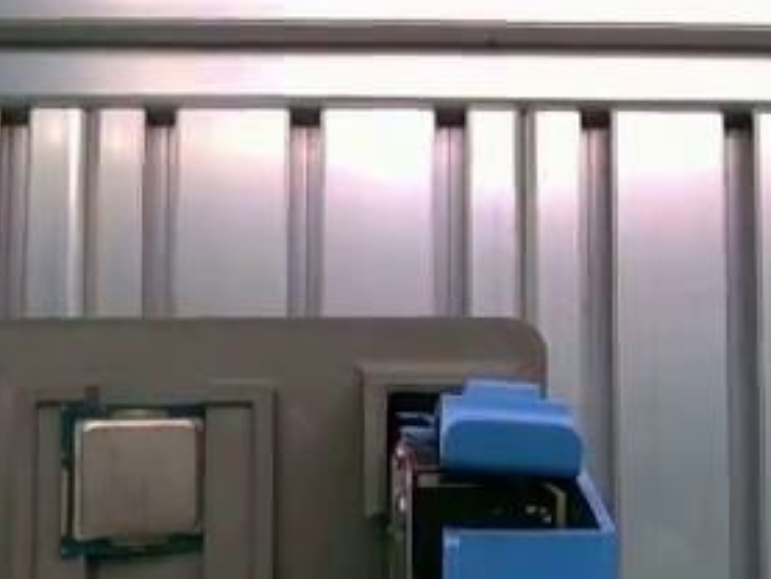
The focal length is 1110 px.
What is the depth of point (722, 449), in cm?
29.6
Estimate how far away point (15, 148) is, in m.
0.300
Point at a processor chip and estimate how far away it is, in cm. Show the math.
Position in the image: (132, 474)
Edge pixels: (136, 413), (136, 544)
Size in the image = 544 − 413 = 131 px
Real size ≈ 3.3 cm
Depth = focal length × real size ÷ size in the image = 1110 × 3.3 ÷ 131 = 28.0 cm
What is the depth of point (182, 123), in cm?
29.8
